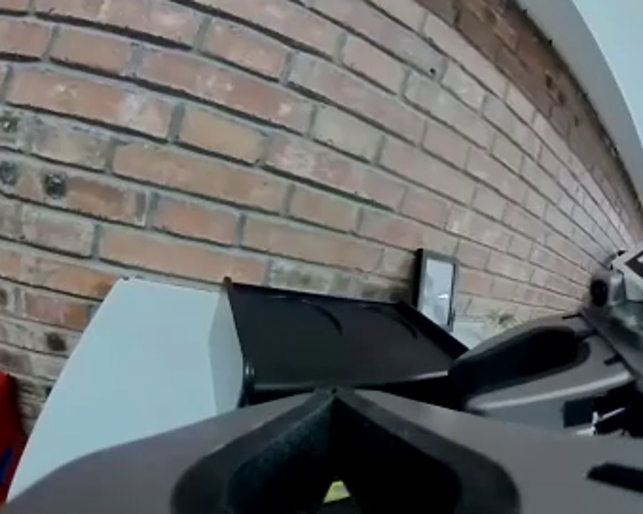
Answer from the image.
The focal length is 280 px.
### The point at (283,192) is how far from the camera?
[a] 79.6 cm
[b] 39.1 cm
b

### The point at (226,454) is how far from the camera?
[a] 6.5 cm
[b] 26.4 cm
[c] 53.2 cm
[d] 13.1 cm
a

### The point at (509,370) is how far from the camera?
[a] 18.1 cm
[b] 26.5 cm
a

### The point at (289,349) is how far from the camera?
[a] 75.1 cm
[b] 21.6 cm
[c] 11.5 cm
[d] 40.2 cm
b

### The point at (535,93) is how far from the camera?
[a] 50.0 cm
[b] 28.0 cm
a

### The point at (315,266) is how far from the camera?
[a] 94.6 cm
[b] 44.8 cm
[c] 21.2 cm
b

